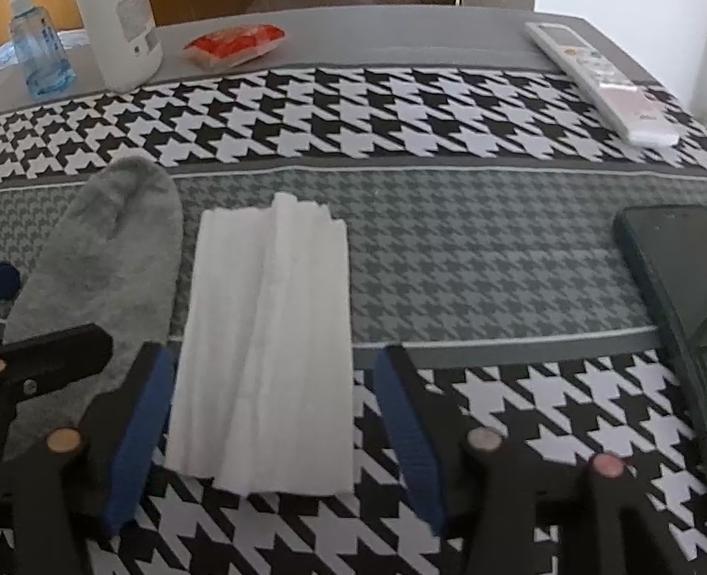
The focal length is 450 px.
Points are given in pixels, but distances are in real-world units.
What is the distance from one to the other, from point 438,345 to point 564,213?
0.10 metres

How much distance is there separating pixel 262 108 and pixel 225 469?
229mm

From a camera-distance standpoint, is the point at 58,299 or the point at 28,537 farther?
the point at 58,299

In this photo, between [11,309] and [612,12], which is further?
[612,12]

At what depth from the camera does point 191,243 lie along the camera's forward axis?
19.8 centimetres

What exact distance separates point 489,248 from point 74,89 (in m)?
0.38

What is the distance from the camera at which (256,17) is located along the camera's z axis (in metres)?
0.40

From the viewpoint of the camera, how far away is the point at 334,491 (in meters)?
0.13

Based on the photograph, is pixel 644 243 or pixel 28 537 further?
pixel 644 243

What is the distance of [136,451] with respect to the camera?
3.15 inches

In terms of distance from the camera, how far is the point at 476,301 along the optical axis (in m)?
0.18

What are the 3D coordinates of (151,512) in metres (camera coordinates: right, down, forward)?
(-0.061, 0.076, 0.123)

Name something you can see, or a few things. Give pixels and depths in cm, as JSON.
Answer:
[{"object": "folded white cloth", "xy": [267, 346], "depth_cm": 15.2}, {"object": "patterned tabletop", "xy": [419, 118], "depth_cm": 26.1}]

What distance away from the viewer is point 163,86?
0.31m

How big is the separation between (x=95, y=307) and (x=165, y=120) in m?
0.16

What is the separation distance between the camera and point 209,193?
22.0 centimetres

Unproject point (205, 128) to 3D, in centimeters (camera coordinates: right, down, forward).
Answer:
(-9.2, -10.0, 26.1)

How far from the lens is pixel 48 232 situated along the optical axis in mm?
205
